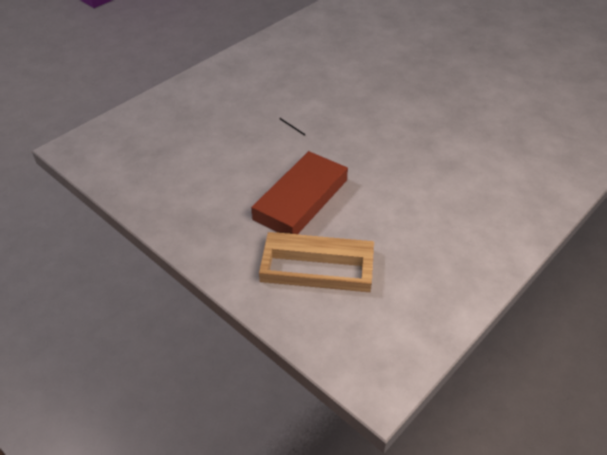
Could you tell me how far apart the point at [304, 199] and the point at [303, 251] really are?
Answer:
9.2 cm
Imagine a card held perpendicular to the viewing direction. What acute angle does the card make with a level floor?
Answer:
43 deg
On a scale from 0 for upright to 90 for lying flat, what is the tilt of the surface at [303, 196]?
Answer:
90 deg
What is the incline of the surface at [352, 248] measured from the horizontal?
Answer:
0 deg
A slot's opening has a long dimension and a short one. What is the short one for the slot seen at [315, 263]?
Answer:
3.7 cm
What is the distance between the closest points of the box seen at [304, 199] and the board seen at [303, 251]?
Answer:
0.5 cm
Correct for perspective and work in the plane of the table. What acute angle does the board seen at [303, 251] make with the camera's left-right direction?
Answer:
7 deg
